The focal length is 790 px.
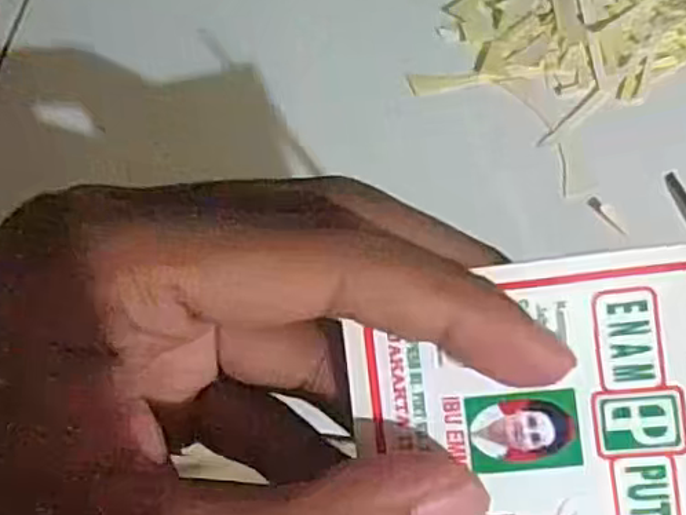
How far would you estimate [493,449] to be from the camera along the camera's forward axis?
145 millimetres

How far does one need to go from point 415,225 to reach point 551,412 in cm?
4.2

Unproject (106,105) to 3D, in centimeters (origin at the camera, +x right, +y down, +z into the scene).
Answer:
(-9.7, -6.3, 32.1)

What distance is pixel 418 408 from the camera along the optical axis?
147mm

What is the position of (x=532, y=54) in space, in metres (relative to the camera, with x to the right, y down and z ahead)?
(0.081, -0.087, 0.337)

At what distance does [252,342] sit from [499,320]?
4.7 centimetres

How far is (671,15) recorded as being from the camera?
34.7cm

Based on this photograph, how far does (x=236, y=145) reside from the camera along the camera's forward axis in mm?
314

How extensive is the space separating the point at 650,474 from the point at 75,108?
0.26m

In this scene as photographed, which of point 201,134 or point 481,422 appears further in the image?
point 201,134

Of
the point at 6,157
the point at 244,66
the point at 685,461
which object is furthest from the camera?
the point at 244,66

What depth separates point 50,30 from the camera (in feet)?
1.12

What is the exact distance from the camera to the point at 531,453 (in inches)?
5.69

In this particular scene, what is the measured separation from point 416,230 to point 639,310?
0.04m

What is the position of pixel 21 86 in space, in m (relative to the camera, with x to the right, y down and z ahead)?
(-0.135, -0.072, 0.326)

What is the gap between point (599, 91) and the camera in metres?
0.33

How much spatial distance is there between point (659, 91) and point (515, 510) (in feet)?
0.80

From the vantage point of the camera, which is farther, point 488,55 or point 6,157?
point 488,55

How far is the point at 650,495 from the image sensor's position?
14.3cm

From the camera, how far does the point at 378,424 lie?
0.15 metres

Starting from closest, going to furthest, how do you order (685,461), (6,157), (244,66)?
(685,461) → (6,157) → (244,66)

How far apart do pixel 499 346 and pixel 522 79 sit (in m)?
0.23
